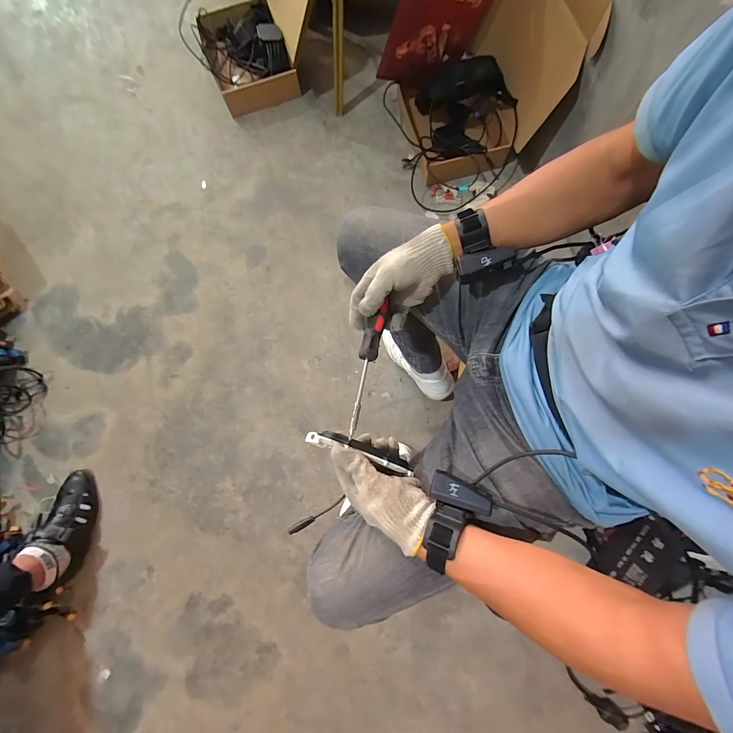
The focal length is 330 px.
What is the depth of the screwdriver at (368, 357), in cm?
45.4
